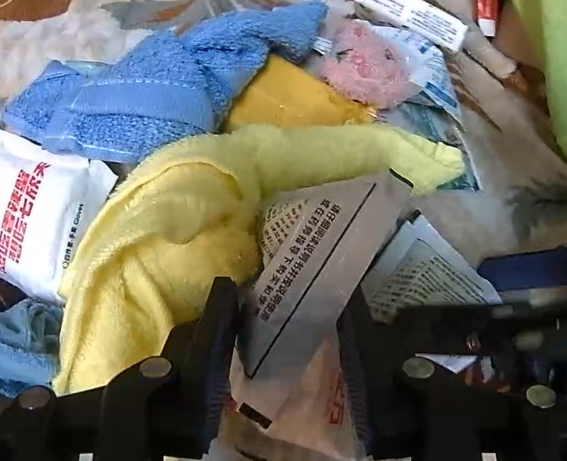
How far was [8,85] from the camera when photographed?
0.213 meters

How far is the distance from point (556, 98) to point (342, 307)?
9.15 inches

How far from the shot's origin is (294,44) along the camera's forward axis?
195 mm

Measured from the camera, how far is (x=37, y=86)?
0.180 meters

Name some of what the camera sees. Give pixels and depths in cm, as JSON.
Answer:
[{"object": "small light blue cloth", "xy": [3, 343], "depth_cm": 12.7}, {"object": "crumpled pale yellow terry towel", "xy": [184, 225], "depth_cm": 12.6}, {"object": "folded blue terry cloth", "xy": [158, 91], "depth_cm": 14.7}, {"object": "small fluffy pink plush toy", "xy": [362, 61], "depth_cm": 19.2}, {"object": "shiny yellow plastic packet", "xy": [292, 98], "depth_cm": 19.7}]

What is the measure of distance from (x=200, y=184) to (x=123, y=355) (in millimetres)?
63

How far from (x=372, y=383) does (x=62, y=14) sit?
0.303 meters

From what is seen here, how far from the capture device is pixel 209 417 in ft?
0.250

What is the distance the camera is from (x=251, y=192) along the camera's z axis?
0.143 m

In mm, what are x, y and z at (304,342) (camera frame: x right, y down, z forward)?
(5, 29, 105)

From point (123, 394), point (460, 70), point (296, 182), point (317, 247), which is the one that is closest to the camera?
point (123, 394)

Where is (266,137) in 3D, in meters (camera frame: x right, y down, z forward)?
(-0.007, -0.037, 0.165)

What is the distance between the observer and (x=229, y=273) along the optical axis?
134 mm

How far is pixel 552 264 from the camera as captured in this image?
168 mm

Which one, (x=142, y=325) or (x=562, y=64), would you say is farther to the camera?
(x=562, y=64)

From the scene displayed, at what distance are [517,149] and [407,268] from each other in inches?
5.05

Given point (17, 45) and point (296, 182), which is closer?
point (296, 182)

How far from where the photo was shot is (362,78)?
0.624 ft
